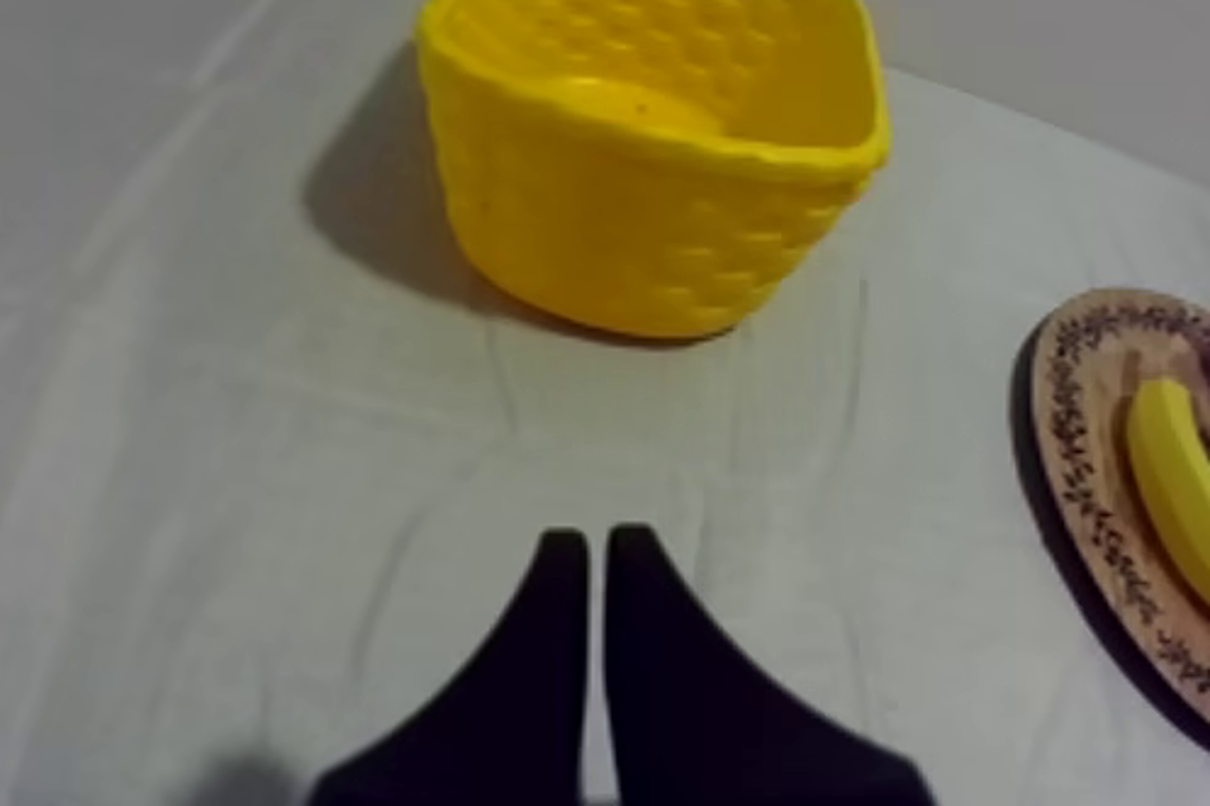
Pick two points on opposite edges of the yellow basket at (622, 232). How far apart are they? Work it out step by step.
Real span ≈ 17.6 cm
Opposite edges: (418, 25), (844, 211)
Span in the image = √((844 − 418)² + (211 − 25)²) = 465 px
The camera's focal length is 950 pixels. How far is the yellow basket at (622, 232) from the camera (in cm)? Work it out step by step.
Distance from the camera = focal length × real span ÷ span in the image = 950 × 17.6 ÷ 465 = 36.0 cm
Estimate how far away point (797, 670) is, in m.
0.30
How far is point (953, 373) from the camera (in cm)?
43.9
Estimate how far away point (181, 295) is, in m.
0.36
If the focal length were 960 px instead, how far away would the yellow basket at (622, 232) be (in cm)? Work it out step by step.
Distance from the camera = focal length × real span ÷ span in the image = 960 × 17.6 ÷ 465 = 36.3 cm
